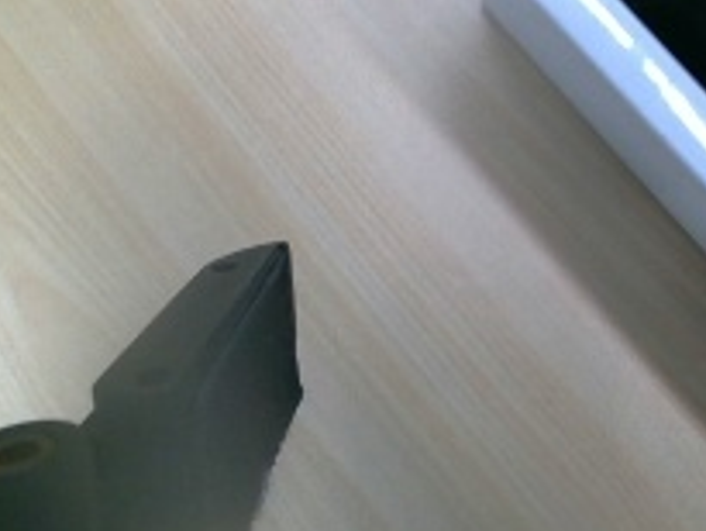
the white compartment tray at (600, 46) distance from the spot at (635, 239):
3.4 inches
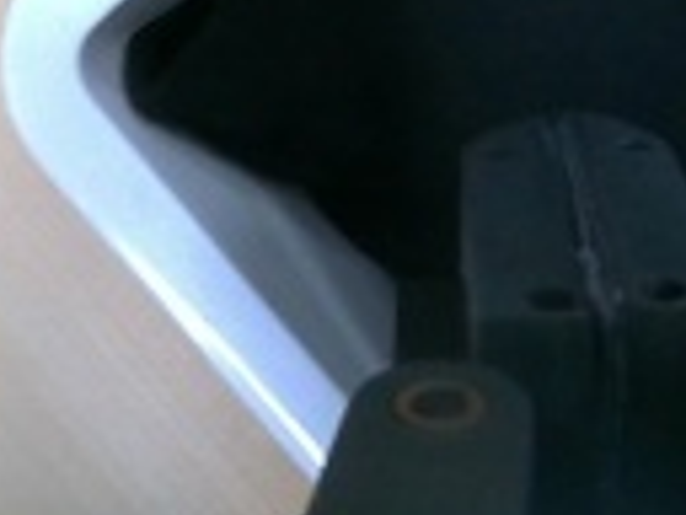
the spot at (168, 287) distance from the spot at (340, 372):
0.8 inches
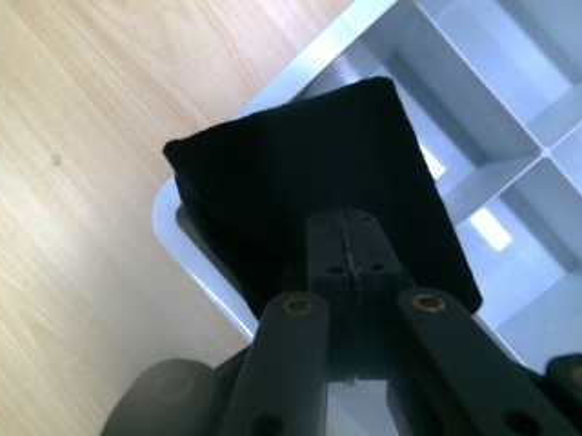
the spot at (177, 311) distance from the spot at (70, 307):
2.6 inches
